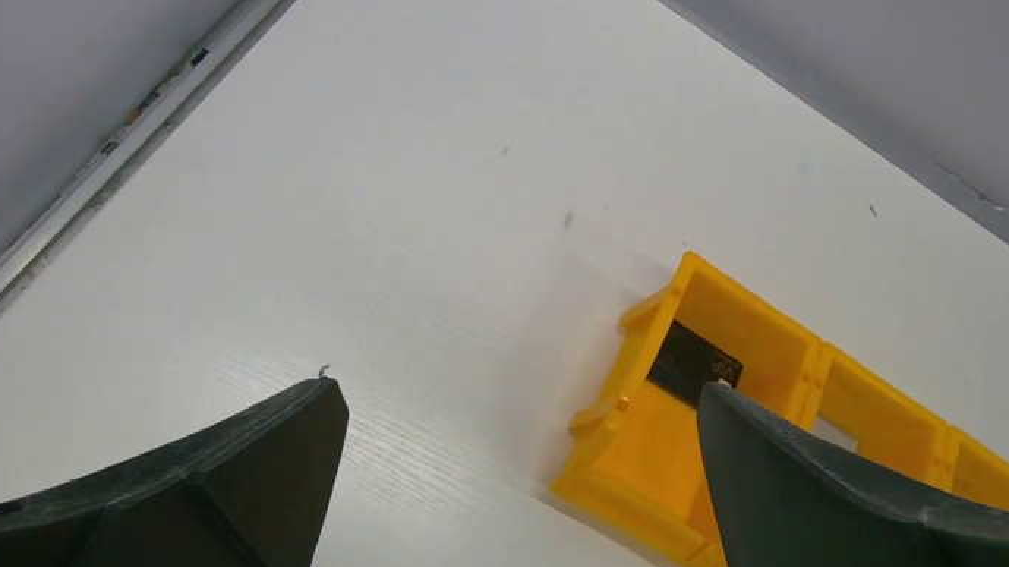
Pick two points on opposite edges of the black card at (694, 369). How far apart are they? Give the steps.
Physical size ≈ 5.1 cm
Edge pixels: (676, 397), (711, 344)
Size in pixels = sqrt((711 - 676)^2 + (397 - 344)^2) = 64 px
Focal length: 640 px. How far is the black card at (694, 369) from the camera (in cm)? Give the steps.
Distance from the camera = focal length * physical size / size in pixels = 640 * 5.1 / 64 = 51.0 cm
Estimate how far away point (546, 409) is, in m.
0.448
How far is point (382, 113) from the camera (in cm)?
47.7
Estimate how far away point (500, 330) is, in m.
0.454
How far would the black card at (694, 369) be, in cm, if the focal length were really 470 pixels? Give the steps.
Distance from the camera = focal length * physical size / size in pixels = 470 * 5.1 / 64 = 37.5 cm
